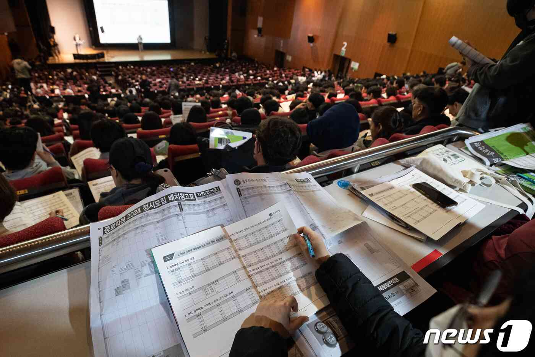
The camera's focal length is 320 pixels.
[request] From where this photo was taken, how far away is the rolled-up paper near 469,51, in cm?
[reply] I'd estimate 142.3 cm.
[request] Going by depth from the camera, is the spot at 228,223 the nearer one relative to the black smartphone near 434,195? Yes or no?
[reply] yes
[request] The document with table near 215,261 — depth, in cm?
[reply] Depth: 59.8 cm.
